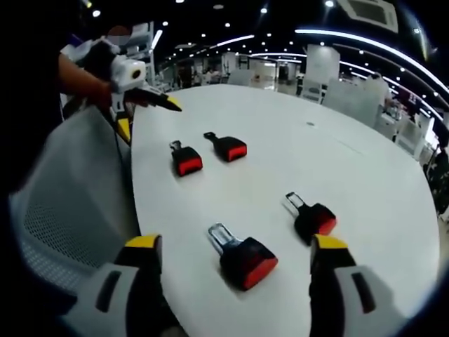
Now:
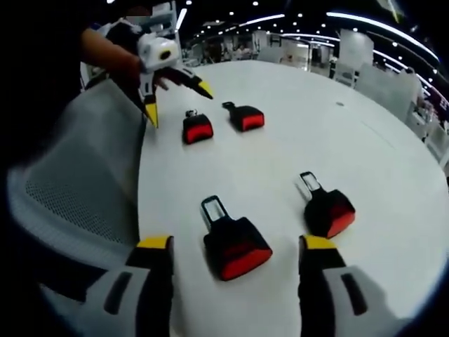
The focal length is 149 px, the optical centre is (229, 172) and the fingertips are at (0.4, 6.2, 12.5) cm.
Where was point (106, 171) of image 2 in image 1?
[93, 202]
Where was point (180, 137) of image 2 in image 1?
[171, 169]
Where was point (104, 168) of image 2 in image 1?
[91, 199]
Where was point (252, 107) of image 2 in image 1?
[234, 138]
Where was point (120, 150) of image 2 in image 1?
[104, 180]
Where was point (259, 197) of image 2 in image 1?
[255, 219]
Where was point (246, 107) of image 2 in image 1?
[228, 138]
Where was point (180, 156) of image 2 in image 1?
[175, 187]
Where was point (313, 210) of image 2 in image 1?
[302, 223]
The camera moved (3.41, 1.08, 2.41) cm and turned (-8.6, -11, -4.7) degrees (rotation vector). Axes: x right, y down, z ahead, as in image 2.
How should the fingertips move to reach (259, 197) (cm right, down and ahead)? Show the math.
Match in image 1: (255, 219)
Lens distortion: small
Corrected for the turn = (255, 219) rotated by (8.6, 11, 4.7) degrees = (281, 200)
Shift in x = 281 − 259 = 22 px
Pixels from centre = 281 − 229 = 52 px
Depth = (focal length × move right − pixels from centre × move ahead) / shift = (149 × 3.41 − 52 × 2.41) / 22 = (508.09 − 125.32) / 22 = 382.77 / 22 = 17.4 cm
Right of the camera ≈ 3.6 cm
Down from the camera ≈ 3.1 cm
From the fingertips = (right, down, depth) − fingertips = (3.6, 3.1, 17.4) − (0.4, 6.2, 12.5) = (3.2, -3.1, 4.9) cm
Would closing now pinch that exact spot? no
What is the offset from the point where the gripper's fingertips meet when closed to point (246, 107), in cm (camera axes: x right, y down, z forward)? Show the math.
Match in image 1: (228, 138)
Lens distortion: too large to triangulate
Estimated depth ≈ 28.1 cm
Right of the camera ≈ 3.5 cm
Down from the camera ≈ -13.1 cm
From the fingertips = (right, down, depth) − fingertips = (3.5, -13.1, 28.1) − (0.4, 6.2, 12.5) = (3.1, -19.3, 15.6) cm
Would closing now pinch that exact spot? no
